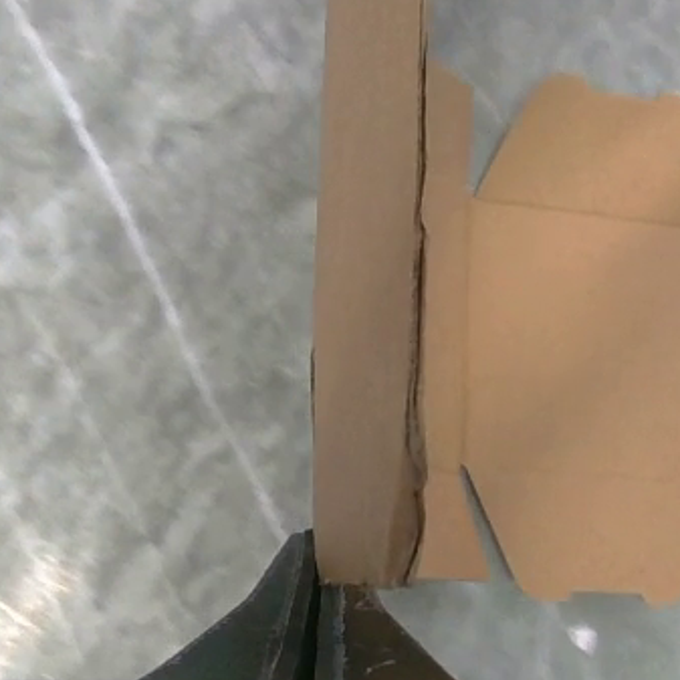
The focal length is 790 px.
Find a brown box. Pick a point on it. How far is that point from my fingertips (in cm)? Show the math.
Where the fingertips would meet: pixel (327, 555), depth ≈ 14.9 cm
Brown box: pixel (551, 333), depth ≈ 29.3 cm
Forward = object depth − fingertip depth = 29.3 − 14.9 = 14.4 cm
Right of the fingertips ≈ 7.7 cm
Down from the fingertips ≈ -6.5 cm
Total distance = √(forward² + right² + down²) = √(14.4² + 7.7² + (-6.5)²) = 17.6 cm
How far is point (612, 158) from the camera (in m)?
0.304
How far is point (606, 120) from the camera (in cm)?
30.5
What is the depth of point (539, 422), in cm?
28.8
